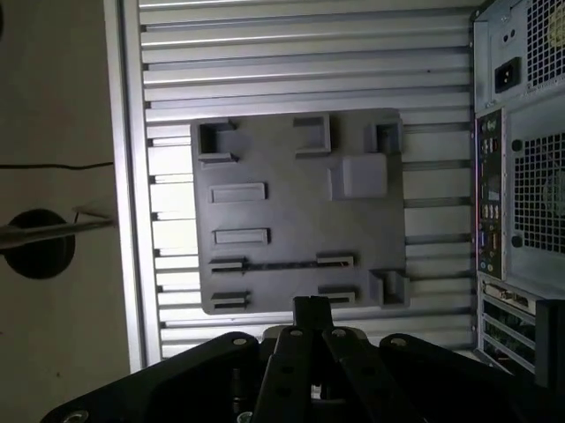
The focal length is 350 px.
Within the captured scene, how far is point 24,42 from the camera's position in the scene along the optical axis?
116.0 cm

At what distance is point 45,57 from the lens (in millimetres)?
1159

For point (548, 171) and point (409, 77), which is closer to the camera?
point (548, 171)

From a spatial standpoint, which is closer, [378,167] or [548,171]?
[378,167]

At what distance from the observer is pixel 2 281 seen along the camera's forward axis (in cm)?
118.9

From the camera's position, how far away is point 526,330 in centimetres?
28.9

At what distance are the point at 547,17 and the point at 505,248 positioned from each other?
0.19 m

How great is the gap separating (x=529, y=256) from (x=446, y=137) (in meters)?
0.14

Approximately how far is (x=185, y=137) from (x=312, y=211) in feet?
0.51

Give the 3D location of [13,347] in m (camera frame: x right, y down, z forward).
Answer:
(-0.944, 0.464, 1.209)

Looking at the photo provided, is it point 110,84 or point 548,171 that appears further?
point 110,84

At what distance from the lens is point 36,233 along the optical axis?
52.9cm

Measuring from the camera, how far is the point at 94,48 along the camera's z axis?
1149 mm

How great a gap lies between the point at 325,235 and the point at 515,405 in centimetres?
28.5

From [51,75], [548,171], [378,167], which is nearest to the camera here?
[378,167]

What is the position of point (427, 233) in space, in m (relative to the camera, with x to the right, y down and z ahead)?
(0.153, 0.020, 0.368)

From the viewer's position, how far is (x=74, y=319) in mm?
1190

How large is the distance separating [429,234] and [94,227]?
61.9cm

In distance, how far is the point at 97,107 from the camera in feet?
3.80

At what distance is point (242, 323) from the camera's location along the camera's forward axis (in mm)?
379

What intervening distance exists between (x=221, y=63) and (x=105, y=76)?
1.00 metres

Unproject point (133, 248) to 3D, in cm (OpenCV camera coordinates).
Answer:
(-16.1, 3.6, 37.4)

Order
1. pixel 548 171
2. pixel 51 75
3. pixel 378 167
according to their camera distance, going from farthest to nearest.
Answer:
pixel 51 75 → pixel 548 171 → pixel 378 167
